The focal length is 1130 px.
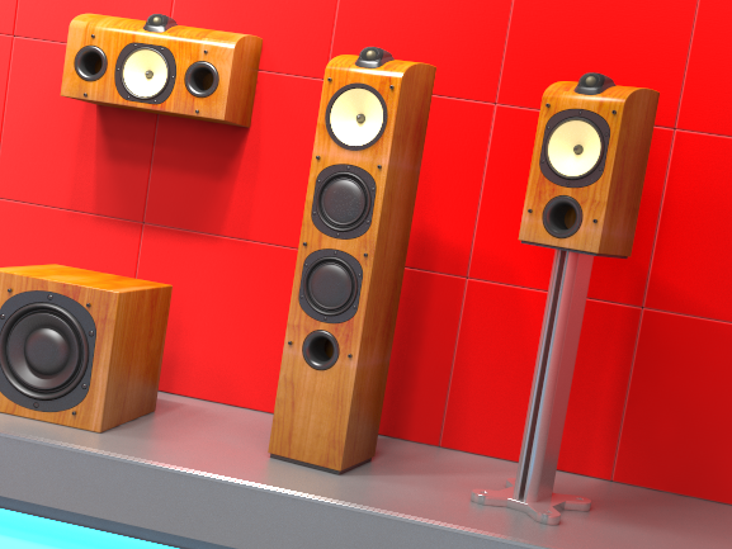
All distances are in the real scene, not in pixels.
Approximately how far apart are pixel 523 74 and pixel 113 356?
136 centimetres

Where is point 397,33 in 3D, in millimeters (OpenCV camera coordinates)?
(91, -689, 3238)

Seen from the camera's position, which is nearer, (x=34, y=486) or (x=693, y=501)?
(x=34, y=486)

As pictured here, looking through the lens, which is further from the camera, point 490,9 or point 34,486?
point 490,9

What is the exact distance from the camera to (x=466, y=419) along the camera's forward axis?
128 inches

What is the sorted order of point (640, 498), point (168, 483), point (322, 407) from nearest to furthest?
point (168, 483) → point (322, 407) → point (640, 498)

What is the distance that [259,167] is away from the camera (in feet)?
11.0

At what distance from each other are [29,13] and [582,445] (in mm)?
2106

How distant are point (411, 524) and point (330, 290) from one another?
0.61 m

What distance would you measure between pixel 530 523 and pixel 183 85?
4.97 ft

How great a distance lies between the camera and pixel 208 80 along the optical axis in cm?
336

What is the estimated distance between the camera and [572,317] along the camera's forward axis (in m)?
2.70

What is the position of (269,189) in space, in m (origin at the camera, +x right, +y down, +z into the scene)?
(-0.28, -0.25, 3.34)

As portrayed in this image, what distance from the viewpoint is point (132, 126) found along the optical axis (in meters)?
3.42

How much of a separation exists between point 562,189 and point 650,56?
2.29 feet

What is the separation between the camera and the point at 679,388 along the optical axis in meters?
3.11

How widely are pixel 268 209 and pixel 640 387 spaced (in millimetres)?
1191

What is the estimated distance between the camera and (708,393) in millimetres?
3091

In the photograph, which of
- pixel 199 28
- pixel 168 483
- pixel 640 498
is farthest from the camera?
pixel 199 28

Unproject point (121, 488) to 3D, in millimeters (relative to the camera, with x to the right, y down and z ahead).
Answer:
(-570, 500, 2622)

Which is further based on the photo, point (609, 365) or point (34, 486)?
point (609, 365)

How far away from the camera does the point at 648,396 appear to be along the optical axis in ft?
10.3

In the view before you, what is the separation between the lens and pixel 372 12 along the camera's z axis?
325 centimetres
